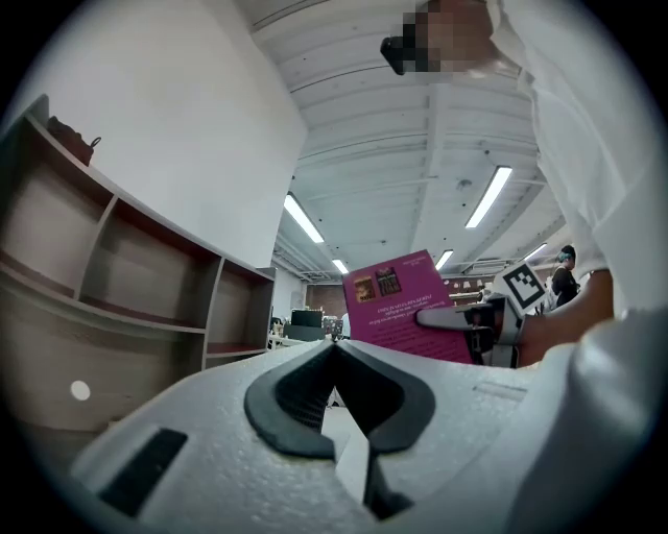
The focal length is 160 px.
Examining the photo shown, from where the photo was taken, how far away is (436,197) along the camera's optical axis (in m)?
2.124

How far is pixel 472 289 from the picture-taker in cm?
405.7

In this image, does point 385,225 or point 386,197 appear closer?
point 386,197

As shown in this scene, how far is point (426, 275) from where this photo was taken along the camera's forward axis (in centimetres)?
22.5

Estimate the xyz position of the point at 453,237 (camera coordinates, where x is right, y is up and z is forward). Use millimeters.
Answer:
(2657, 633, 3065)

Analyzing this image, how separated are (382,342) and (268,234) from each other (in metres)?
0.786

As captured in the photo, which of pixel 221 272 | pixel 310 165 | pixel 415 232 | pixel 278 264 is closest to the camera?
pixel 221 272

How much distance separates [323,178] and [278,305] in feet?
12.952

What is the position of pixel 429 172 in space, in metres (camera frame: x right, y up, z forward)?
(1.093, 1.087, 1.533)

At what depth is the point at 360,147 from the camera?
1.542 meters

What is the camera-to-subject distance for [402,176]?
1.870 m

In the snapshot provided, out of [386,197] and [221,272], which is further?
[386,197]

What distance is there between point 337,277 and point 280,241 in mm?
2389

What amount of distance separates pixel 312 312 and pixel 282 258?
2.284 m

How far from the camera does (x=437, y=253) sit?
12.714ft

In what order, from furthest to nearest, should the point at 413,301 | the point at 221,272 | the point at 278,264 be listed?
the point at 278,264, the point at 221,272, the point at 413,301

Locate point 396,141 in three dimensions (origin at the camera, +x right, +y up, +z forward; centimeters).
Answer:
(66.4, 137.6, 142.0)

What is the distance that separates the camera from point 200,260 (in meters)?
0.435

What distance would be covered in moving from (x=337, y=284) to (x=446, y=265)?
363.2cm

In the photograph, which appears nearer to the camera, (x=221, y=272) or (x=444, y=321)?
(x=444, y=321)

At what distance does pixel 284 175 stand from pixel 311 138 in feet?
3.011

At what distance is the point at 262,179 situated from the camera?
0.753 metres

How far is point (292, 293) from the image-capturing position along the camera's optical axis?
16.536 feet
